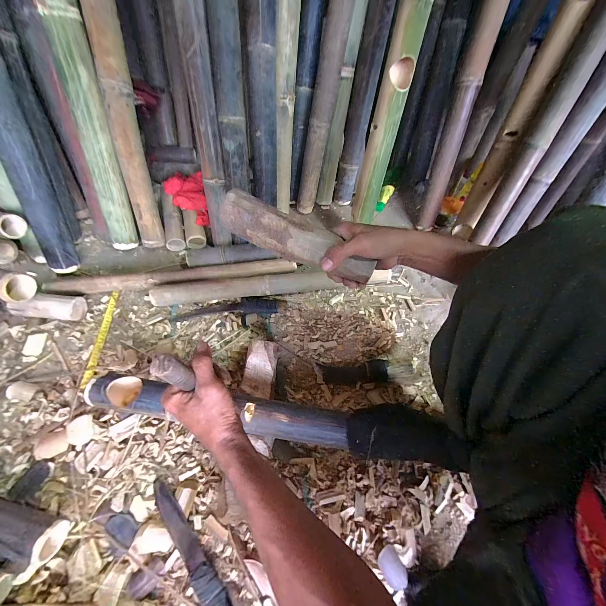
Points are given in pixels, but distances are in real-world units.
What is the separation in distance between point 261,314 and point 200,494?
0.402 m

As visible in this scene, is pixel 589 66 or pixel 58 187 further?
pixel 58 187

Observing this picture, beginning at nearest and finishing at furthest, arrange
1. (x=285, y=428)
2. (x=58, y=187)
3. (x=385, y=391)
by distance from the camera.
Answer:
(x=285, y=428) < (x=385, y=391) < (x=58, y=187)

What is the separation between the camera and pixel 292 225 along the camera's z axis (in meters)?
0.372

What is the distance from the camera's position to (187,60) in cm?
54.4

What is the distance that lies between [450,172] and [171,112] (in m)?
0.978

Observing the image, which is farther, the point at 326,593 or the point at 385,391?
the point at 385,391

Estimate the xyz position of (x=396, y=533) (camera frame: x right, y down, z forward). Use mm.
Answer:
(173, 424, 470)

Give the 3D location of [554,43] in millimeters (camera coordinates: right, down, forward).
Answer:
(532, -548, 538)

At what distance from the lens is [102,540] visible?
17.37 inches

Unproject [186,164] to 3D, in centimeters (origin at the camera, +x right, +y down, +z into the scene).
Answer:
(-44.2, -52.7, 96.6)

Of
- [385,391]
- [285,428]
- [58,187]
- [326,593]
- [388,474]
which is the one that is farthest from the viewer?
[58,187]

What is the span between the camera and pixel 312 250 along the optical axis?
37.4 centimetres

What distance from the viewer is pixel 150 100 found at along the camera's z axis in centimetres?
81.9

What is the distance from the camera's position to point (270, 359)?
0.579m

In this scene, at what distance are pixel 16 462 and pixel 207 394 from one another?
0.518 meters

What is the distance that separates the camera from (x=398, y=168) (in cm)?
106.8

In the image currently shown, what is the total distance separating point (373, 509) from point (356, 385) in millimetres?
233

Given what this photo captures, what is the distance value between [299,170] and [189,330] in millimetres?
596

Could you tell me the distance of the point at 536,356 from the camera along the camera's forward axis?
0.183 meters

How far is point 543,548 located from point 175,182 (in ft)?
3.450

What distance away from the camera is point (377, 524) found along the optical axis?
1.563 ft

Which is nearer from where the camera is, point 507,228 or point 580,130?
point 580,130
